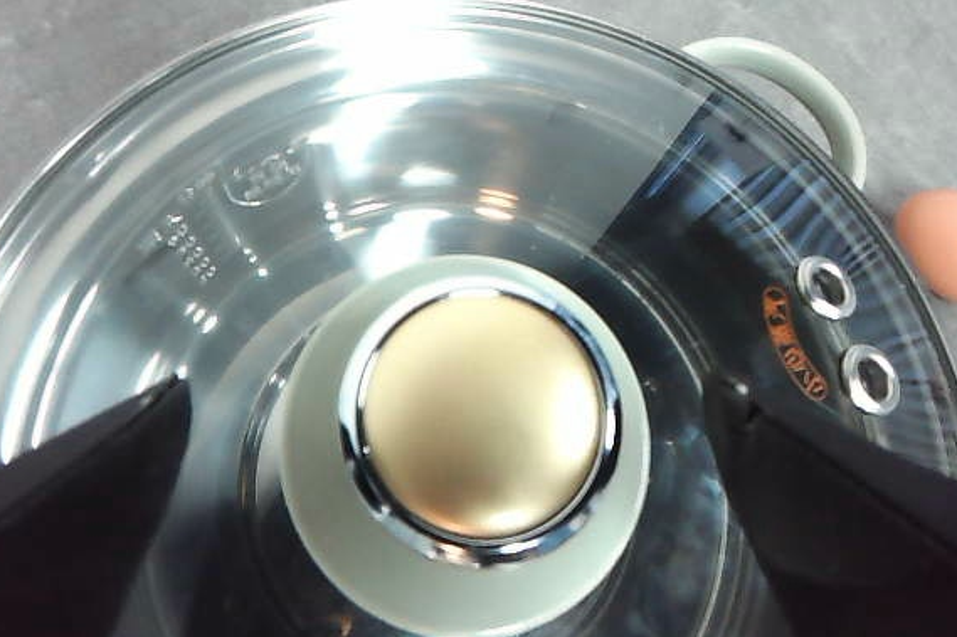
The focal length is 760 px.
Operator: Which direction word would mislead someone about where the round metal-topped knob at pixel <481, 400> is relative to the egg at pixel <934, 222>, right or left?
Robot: right
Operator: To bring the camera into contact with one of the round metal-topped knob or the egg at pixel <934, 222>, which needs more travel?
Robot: the egg
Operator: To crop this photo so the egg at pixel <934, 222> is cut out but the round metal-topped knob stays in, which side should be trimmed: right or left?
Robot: right
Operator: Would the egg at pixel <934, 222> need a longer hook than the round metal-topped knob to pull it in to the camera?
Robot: yes
